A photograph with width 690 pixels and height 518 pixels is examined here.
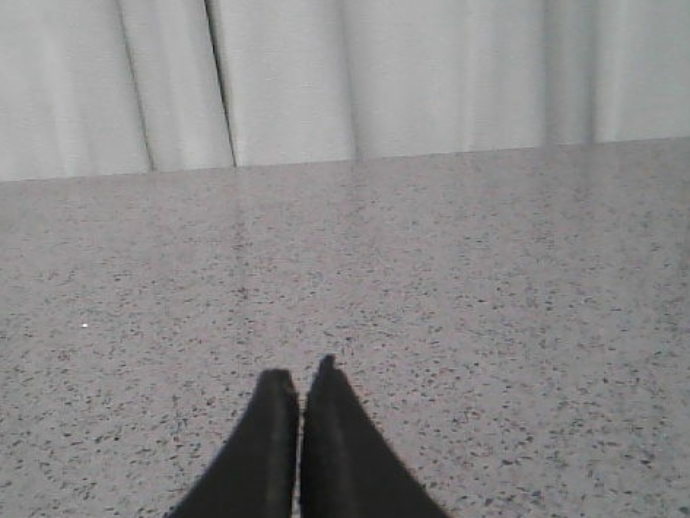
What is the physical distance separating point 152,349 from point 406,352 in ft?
0.39

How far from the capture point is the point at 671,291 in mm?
368

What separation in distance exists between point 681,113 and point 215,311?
0.44m

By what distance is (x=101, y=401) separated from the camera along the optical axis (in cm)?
30.2

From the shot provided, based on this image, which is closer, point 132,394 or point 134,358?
point 132,394

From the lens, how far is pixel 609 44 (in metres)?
0.57

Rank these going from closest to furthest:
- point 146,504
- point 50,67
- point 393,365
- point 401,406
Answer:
point 146,504 → point 401,406 → point 393,365 → point 50,67

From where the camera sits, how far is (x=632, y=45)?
573 mm

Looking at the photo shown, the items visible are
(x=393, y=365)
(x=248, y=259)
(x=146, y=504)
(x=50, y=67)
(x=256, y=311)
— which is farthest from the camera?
(x=50, y=67)

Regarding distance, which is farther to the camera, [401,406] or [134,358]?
[134,358]

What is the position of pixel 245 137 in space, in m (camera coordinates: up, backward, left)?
(0.102, -0.599, 0.084)

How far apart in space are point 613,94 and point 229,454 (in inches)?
22.67

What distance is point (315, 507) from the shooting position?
94 mm

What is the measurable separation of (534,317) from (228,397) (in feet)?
0.49

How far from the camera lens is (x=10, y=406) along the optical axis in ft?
0.99

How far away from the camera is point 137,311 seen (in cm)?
37.6

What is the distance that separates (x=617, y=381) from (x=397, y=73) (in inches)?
14.59

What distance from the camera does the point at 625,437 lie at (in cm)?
26.7

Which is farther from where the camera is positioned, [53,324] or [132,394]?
[53,324]

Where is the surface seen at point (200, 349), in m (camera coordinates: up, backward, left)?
(-0.042, -0.337, 0.068)

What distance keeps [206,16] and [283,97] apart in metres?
0.09

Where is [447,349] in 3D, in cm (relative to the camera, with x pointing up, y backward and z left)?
(-4.0, -32.6, -4.5)

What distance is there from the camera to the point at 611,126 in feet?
1.98
